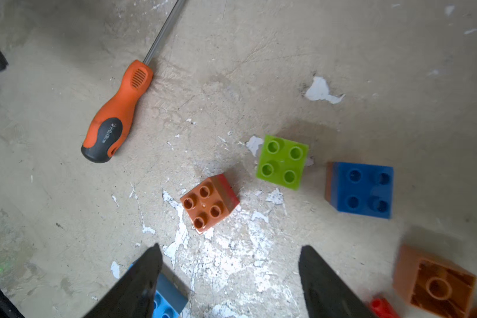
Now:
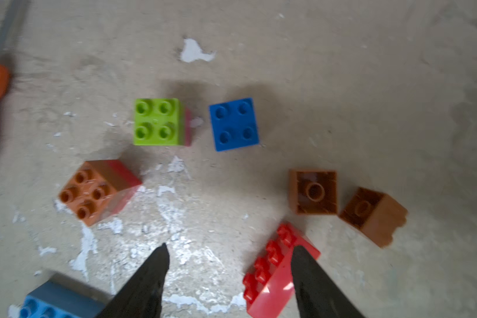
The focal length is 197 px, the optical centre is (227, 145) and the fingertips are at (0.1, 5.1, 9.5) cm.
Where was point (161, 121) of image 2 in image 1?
[289, 164]
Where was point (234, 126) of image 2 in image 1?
[369, 193]
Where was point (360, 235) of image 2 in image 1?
out of view
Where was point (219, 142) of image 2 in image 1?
[345, 205]
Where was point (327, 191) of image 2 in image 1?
[455, 294]
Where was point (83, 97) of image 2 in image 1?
[206, 109]
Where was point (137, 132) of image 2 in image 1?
[262, 168]
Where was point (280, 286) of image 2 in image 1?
out of view
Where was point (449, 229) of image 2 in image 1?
out of view
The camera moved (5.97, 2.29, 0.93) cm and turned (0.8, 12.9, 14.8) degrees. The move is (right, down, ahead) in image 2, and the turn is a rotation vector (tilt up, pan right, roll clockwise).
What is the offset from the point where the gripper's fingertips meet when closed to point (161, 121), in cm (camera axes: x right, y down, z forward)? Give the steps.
In image 1: (289, 164)
Lens distortion: small
Corrected for the turn = (289, 164) rotated by (-0.8, -12.9, -14.8) degrees = (246, 156)
Parallax in x = 246 - 161 = 85 px
Pixels from centre = 246 - 227 = 19 px
Depth = (focal length · move right - pixels from centre · move ahead) / parallax = (197 · 5.97 - 19 · 0.93) / 85 = (1176.09 - 17.67) / 85 = 1158.42 / 85 = 13.6 cm
Right of the camera = (x - centre x) · depth / focal length = (161 - 227) · 13.6 / 197 = -4.6 cm
Down from the camera = (y - centre y) · depth / focal length = (121 - 145) · 13.6 / 197 = -1.7 cm
Offset = (right, down, depth) - fingertips = (-4.6, -1.7, 13.6) - (0.1, 5.1, 9.5) = (-4.7, -6.8, 4.1) cm
Would closing now pinch that exact spot? no
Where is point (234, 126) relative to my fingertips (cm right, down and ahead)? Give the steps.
In image 1: (369, 193)
Lens distortion: small
Corrected for the turn = (369, 193) rotated by (-0.8, -12.9, -14.8) degrees = (317, 162)
Parallax in x = 317 - 234 = 83 px
Pixels from centre = 317 - 227 = 90 px
Depth = (focal length · move right - pixels from centre · move ahead) / parallax = (197 · 5.97 - 90 · 0.93) / 83 = (1176.09 - 83.7) / 83 = 1092.39 / 83 = 13.2 cm
Right of the camera = (x - centre x) · depth / focal length = (234 - 227) · 13.2 / 197 = 0.5 cm
Down from the camera = (y - centre y) · depth / focal length = (126 - 145) · 13.2 / 197 = -1.3 cm
Offset = (right, down, depth) - fingertips = (0.5, -1.3, 13.2) - (0.1, 5.1, 9.5) = (0.4, -6.4, 3.7) cm
Would closing now pinch that exact spot? no
